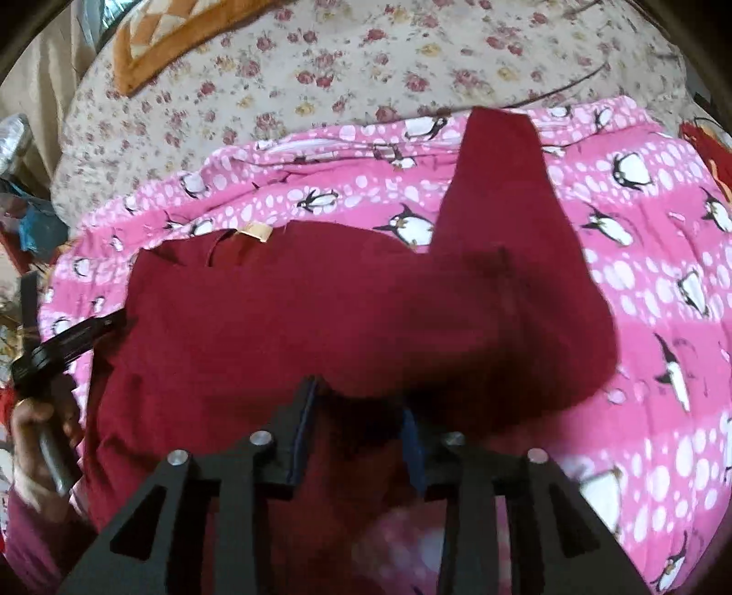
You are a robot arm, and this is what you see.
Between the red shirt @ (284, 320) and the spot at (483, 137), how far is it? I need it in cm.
26.1 cm
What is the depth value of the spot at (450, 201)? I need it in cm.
20.6 cm
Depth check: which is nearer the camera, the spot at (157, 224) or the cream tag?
the cream tag
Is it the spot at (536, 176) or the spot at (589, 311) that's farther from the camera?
the spot at (536, 176)
